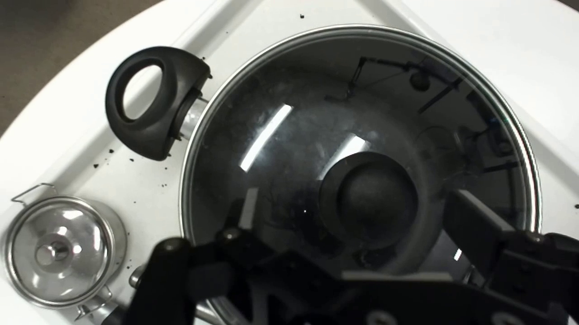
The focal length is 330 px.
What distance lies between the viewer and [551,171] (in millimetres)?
345

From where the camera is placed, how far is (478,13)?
368 millimetres

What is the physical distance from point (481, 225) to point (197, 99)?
204mm

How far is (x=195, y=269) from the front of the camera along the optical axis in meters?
0.105

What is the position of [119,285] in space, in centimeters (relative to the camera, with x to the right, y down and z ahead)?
(-17.2, 12.4, 33.4)

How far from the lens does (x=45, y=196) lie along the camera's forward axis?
0.319 m

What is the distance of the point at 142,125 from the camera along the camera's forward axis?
242 millimetres

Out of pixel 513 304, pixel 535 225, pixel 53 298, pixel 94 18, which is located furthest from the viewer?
pixel 94 18

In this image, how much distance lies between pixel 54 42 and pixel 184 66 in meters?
1.234

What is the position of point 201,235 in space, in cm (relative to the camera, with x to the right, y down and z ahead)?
(-5.8, 4.7, 21.7)

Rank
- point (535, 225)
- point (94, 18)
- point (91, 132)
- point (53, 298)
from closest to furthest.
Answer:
1. point (535, 225)
2. point (53, 298)
3. point (91, 132)
4. point (94, 18)

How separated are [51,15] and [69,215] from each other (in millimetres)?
1220

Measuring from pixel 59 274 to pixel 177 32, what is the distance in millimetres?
265

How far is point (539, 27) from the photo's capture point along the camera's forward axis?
0.366 meters

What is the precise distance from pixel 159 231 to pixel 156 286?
0.275 metres

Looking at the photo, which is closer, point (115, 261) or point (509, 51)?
point (115, 261)

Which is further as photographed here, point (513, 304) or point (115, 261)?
point (115, 261)

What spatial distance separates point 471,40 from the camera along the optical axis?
0.365m

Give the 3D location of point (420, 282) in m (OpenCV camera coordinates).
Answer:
(0.038, 0.034, 0.096)

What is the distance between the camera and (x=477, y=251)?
5.29 inches

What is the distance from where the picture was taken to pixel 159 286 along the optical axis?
8.9 centimetres

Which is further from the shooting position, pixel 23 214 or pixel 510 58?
pixel 510 58

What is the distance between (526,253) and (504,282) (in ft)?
0.084
